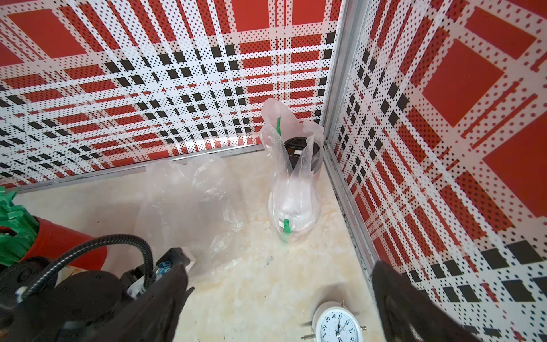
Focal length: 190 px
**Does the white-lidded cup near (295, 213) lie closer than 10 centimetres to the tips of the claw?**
Nope.

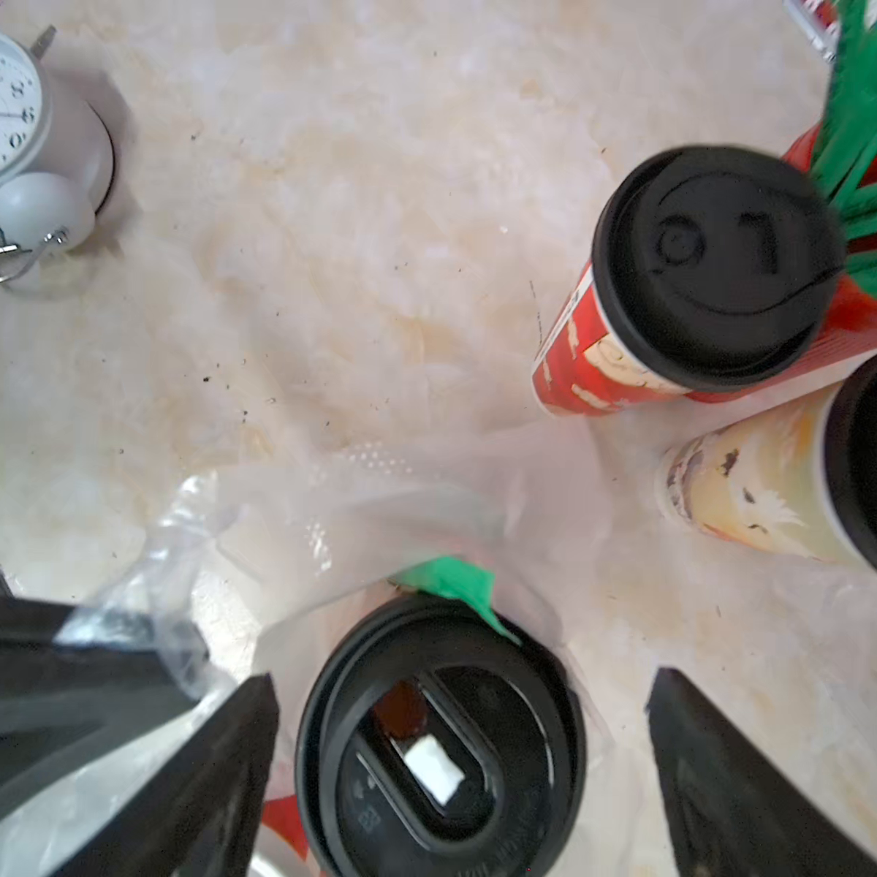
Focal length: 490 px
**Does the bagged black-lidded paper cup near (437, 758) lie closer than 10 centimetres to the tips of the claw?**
Yep.

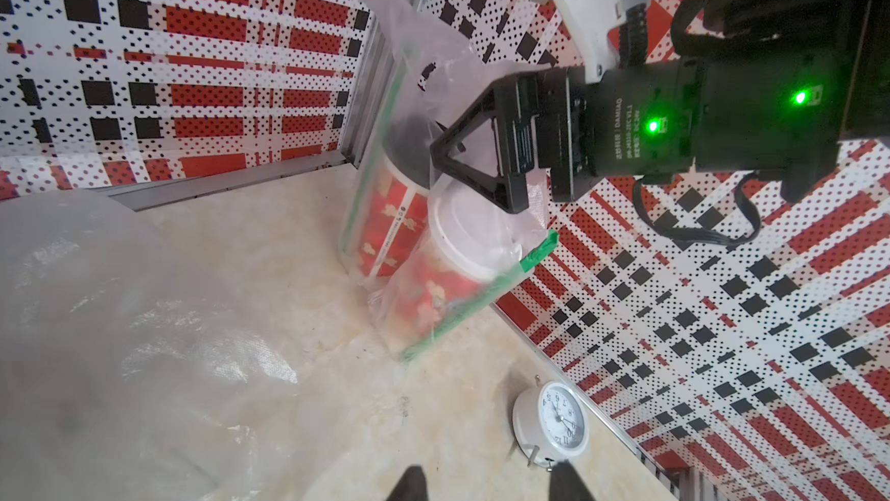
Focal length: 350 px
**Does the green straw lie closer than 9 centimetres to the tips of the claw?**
Nope.

